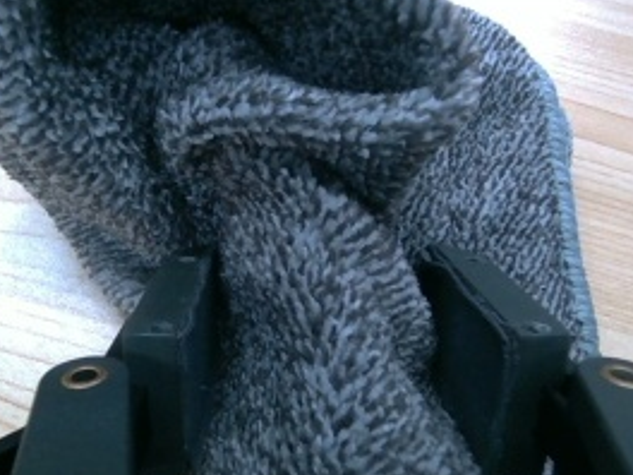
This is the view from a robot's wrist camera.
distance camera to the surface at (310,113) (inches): 3.2
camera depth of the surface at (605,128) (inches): 5.9
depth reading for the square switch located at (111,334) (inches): not visible
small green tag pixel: not in frame
